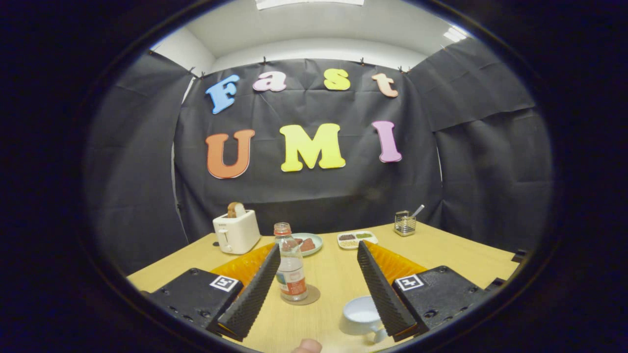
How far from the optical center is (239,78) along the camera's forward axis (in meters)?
0.799

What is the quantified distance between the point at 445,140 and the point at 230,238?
1.376m

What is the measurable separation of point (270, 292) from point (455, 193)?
118.7 cm

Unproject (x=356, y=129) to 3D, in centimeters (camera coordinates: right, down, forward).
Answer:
(22.3, -35.8, 88.0)

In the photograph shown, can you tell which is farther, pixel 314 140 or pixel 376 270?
pixel 314 140

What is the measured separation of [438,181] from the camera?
3.007ft

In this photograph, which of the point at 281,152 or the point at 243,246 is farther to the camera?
the point at 281,152

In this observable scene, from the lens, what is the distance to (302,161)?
2.692 ft

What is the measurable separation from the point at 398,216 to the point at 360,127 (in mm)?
614

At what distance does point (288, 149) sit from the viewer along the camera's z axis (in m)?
0.816

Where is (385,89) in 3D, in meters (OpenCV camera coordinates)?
(0.490, -0.781, 0.916)

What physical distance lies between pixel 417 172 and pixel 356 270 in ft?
2.764

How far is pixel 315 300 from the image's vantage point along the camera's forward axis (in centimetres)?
25.7

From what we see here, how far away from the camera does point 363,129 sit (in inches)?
34.84

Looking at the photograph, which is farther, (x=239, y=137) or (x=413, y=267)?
(x=239, y=137)

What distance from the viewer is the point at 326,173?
2.726 feet

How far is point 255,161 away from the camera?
785mm

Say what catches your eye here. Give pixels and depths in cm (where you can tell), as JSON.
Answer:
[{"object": "coaster", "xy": [311, 297], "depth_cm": 27.0}, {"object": "bottle", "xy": [290, 264], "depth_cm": 24.6}, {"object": "cup", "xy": [361, 316]}, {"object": "toaster", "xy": [236, 232], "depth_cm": 48.2}, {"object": "table", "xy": [456, 247]}]
